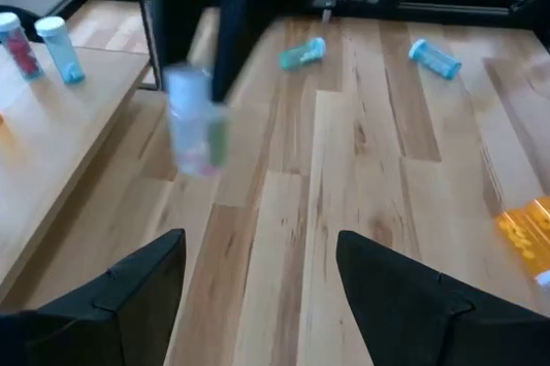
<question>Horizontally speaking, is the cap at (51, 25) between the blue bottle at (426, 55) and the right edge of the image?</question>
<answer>No</answer>
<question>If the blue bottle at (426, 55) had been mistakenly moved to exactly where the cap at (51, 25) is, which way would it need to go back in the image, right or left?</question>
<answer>Right</answer>
